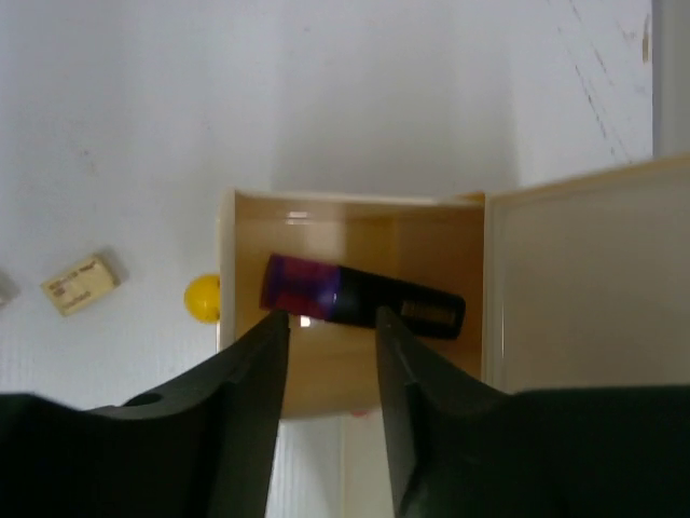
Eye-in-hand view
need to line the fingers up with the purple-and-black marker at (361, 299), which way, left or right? Right.
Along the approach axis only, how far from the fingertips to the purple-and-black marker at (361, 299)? Approx. 1.4 in.
